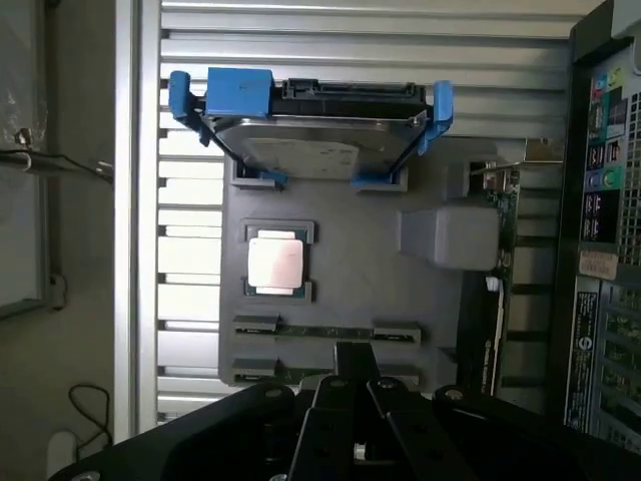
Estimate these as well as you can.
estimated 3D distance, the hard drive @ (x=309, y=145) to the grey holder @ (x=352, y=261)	13.5 centimeters.
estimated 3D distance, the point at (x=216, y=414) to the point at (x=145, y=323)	27.1 centimeters.
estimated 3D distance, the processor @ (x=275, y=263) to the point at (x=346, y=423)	22.4 centimeters.
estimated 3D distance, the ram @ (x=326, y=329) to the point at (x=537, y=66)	27.2 centimeters.
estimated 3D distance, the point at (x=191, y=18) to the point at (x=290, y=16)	8.2 centimeters.
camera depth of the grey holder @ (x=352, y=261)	31.8 centimeters.
